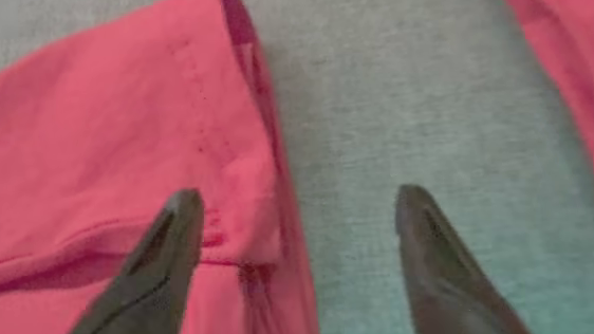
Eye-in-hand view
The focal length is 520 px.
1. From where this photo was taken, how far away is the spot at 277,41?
162 mm
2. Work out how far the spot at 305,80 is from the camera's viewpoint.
154 mm
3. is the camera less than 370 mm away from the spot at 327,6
yep
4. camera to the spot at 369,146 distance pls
142 mm
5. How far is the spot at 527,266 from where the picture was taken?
124 mm
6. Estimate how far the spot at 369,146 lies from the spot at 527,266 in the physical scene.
48 mm
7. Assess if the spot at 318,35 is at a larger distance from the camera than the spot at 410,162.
yep
